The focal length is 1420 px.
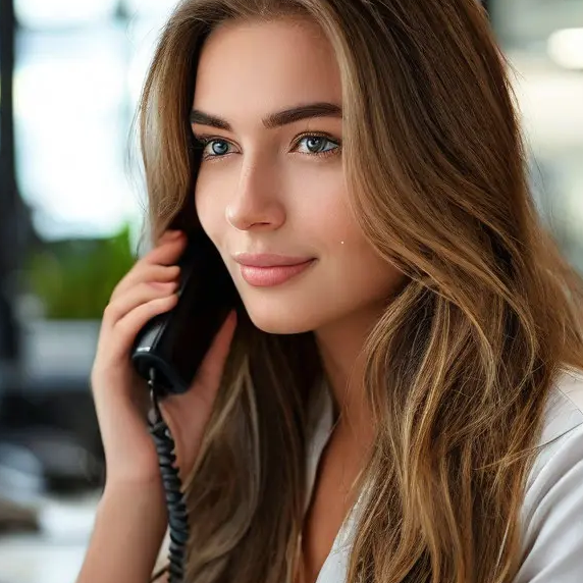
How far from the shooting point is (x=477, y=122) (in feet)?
3.89

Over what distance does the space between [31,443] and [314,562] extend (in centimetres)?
197

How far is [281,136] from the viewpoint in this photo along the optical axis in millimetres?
1223

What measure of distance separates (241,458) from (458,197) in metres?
0.40

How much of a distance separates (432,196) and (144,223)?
0.45 meters

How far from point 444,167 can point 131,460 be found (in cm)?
45

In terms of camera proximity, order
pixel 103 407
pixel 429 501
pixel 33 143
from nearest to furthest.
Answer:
1. pixel 429 501
2. pixel 103 407
3. pixel 33 143

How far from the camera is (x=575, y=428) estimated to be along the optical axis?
110 centimetres

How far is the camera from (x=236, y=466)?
143cm

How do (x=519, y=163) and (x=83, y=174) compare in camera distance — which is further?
(x=83, y=174)

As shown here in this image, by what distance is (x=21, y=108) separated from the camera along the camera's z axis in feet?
20.8

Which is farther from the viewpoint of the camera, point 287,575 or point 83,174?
point 83,174

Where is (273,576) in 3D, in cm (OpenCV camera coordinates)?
(-2, 27, 134)

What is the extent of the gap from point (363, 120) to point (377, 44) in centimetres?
7

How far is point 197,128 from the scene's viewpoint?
1307 millimetres

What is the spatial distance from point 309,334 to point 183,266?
5.9 inches

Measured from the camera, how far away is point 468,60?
1189 mm

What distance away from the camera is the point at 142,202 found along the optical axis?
1.50 m

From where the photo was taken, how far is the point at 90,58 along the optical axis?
643 cm

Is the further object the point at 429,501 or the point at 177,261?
the point at 177,261

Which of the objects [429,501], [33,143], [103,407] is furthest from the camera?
[33,143]

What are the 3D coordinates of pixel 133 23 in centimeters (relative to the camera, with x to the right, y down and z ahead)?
(-68, -114, 616)

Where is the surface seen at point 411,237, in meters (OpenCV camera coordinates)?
(0.10, -0.04, 1.17)
